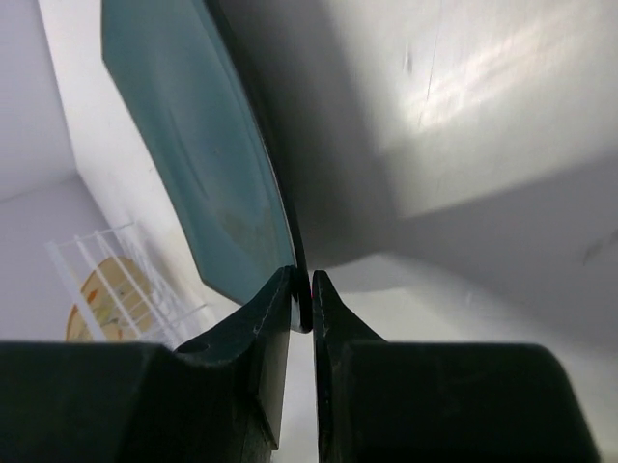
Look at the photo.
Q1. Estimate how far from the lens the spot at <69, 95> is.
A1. 49.0 cm

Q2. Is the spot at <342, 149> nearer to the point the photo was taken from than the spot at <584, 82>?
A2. No

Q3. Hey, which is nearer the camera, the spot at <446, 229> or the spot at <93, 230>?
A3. The spot at <446, 229>

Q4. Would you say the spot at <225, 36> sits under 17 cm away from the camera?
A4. Yes

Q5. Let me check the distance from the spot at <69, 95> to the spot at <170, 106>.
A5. 38.8 cm

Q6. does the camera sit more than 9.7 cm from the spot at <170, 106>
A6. Yes

